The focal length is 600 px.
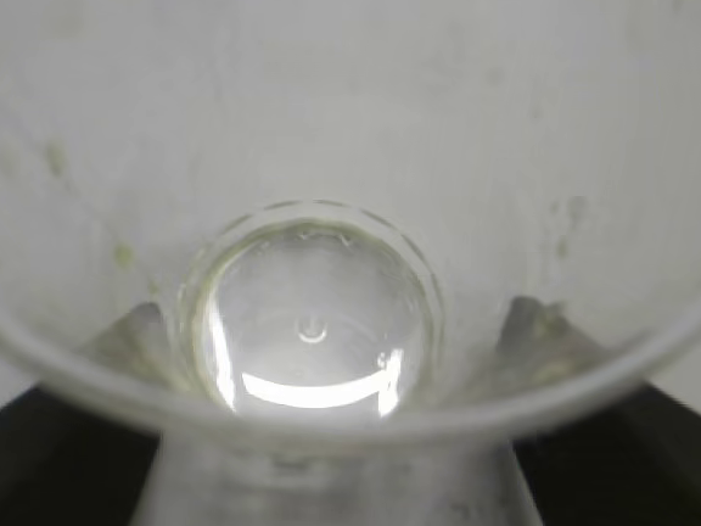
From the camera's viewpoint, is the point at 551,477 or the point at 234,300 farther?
the point at 234,300

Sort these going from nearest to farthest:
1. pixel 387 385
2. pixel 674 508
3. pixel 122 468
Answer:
1. pixel 674 508
2. pixel 122 468
3. pixel 387 385

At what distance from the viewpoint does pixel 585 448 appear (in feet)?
0.309

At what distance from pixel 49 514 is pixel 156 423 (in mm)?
39

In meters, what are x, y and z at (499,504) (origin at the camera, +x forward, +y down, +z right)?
(0.112, 0.044, 0.027)

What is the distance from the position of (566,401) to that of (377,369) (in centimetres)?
3.7

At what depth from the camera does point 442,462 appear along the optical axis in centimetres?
11.4

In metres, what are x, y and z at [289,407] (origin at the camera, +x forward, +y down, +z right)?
(0.117, 0.028, -0.012)

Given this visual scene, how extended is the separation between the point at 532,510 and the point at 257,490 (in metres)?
0.050

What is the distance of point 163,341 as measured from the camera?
12.0 centimetres

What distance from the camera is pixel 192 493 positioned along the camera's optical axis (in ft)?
0.357

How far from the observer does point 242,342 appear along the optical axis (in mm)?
125

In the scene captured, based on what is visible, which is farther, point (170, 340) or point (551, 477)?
point (170, 340)

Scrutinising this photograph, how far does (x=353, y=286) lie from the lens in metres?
0.131

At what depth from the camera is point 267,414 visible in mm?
116

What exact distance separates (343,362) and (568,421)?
0.142 ft

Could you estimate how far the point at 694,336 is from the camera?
12.8 centimetres

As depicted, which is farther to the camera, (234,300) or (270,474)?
(234,300)

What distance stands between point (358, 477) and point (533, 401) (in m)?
0.035

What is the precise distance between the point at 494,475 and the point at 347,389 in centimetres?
3.1

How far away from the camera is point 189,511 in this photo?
10.7 cm

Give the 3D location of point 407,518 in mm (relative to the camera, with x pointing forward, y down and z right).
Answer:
(110, 45, 10)

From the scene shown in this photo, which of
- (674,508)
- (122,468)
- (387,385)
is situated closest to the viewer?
(674,508)
